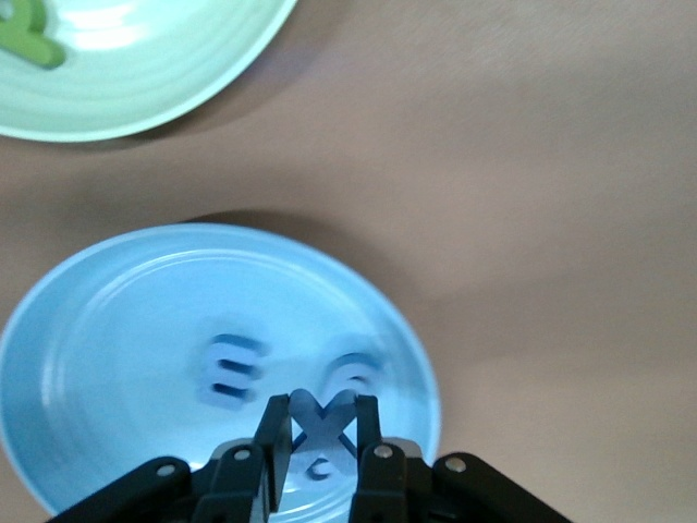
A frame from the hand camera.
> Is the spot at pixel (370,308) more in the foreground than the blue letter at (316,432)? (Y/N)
N
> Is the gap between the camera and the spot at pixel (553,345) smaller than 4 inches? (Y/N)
N
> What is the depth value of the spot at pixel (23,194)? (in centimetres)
about 18.1 centimetres
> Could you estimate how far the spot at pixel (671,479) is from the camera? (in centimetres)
about 24.6 centimetres
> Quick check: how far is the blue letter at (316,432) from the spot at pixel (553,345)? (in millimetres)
about 131 millimetres
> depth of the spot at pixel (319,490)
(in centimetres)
about 22.4 centimetres
